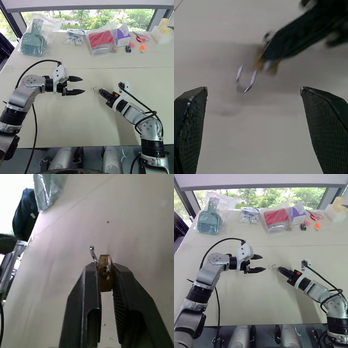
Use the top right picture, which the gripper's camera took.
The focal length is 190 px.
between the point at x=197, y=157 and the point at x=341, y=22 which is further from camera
The point at x=341, y=22, by depth.
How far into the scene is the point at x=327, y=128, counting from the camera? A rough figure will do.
Close to 8 cm.
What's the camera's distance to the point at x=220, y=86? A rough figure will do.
Roughly 19 cm from the viewpoint.
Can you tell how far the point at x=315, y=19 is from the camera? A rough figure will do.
Somewhere near 15 cm.
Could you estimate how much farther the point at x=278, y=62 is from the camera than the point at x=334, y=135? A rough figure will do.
The point at x=278, y=62 is farther by 9 cm.
